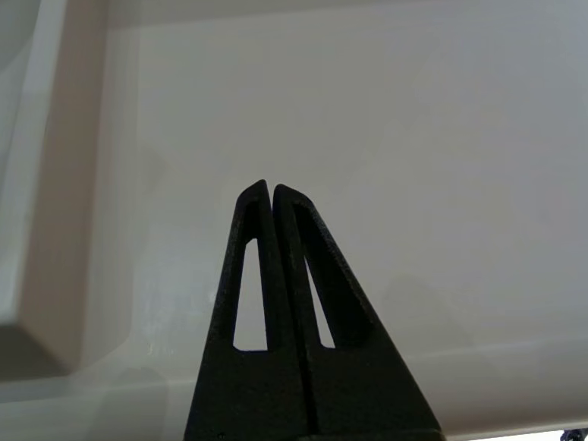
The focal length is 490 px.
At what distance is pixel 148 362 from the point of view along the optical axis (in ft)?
0.729

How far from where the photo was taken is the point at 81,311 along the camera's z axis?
0.230 metres

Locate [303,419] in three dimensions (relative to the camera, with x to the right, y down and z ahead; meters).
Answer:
(0.001, 0.029, 0.072)

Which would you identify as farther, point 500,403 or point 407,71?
point 407,71

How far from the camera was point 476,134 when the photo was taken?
0.292 m

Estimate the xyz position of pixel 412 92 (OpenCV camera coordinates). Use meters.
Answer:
(0.072, -0.079, 0.308)

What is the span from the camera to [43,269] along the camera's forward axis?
0.645 feet

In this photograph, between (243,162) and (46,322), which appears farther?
(243,162)

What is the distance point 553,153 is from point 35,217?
27.1 cm

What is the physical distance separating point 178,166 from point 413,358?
0.161 m

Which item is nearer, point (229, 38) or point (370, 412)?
point (370, 412)

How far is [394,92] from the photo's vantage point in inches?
12.11

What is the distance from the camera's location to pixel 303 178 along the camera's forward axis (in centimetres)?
27.6

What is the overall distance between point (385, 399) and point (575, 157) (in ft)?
0.854

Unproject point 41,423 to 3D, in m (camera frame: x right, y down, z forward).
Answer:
(-0.113, 0.091, 0.206)

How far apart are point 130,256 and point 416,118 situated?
184 mm

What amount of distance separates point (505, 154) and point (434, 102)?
0.051m

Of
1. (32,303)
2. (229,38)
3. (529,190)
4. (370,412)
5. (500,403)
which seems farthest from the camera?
(229,38)

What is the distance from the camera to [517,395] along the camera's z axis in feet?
0.724

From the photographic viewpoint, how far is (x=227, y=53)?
0.323 metres

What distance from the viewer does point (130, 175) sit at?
0.900 ft

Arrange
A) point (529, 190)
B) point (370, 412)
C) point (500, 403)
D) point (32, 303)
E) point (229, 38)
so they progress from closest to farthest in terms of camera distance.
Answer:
point (370, 412), point (32, 303), point (500, 403), point (529, 190), point (229, 38)

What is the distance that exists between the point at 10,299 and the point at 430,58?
0.278 metres
